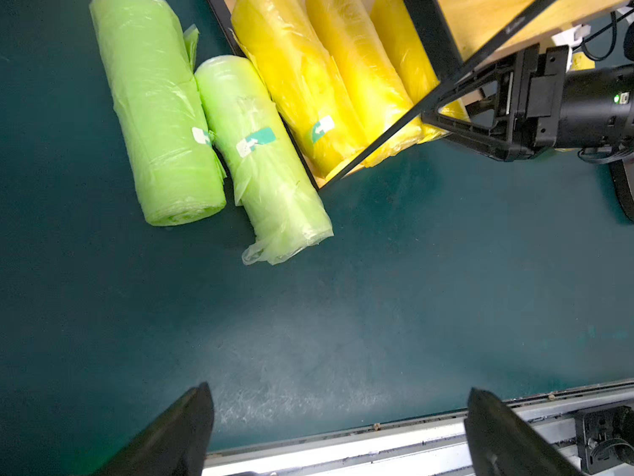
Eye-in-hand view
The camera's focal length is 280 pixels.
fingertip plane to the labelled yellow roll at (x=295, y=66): 0.176 m.
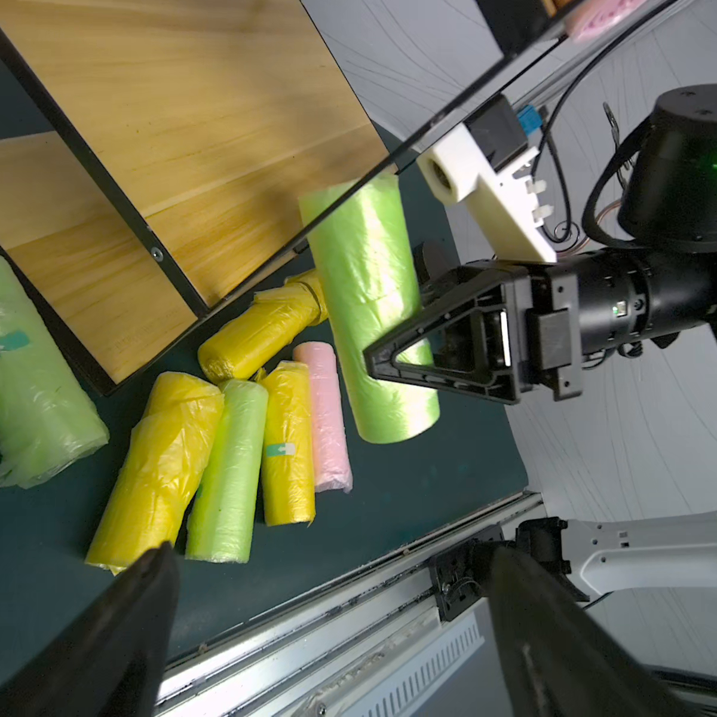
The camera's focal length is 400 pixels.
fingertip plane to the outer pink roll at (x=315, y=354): 0.328 m.
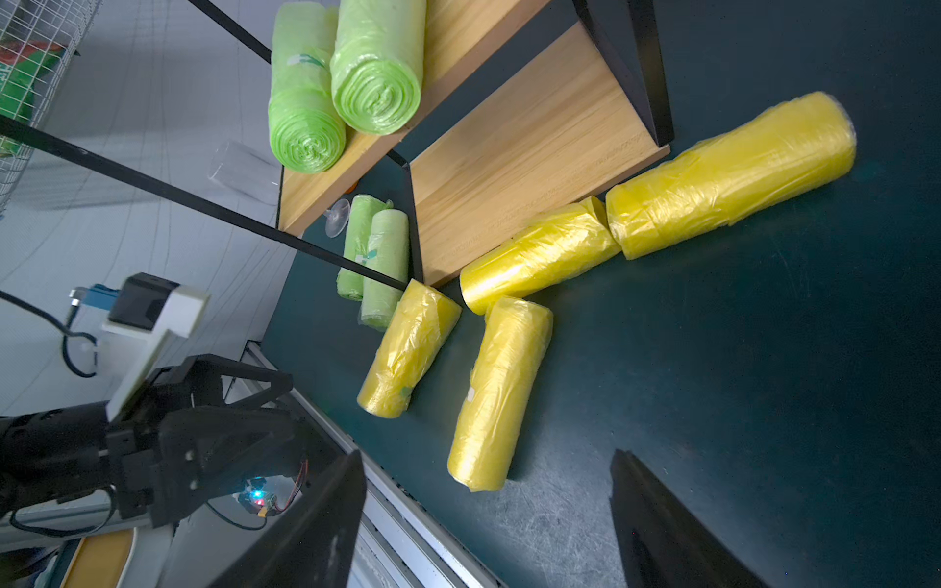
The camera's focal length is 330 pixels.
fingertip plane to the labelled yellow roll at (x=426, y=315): 0.222 m.
